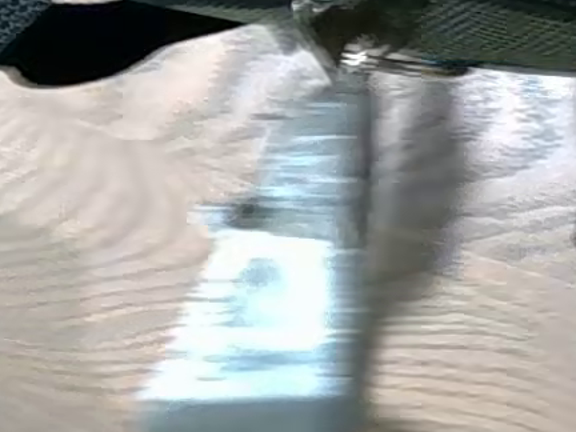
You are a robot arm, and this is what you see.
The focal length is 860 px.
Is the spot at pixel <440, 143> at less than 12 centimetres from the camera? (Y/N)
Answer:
N
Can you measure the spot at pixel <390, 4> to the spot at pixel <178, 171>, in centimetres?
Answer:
23.9
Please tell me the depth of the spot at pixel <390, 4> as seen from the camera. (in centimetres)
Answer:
11.5
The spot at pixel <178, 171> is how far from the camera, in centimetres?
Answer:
34.8
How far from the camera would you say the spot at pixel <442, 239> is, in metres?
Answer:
0.300
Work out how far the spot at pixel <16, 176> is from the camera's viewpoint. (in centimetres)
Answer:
39.1
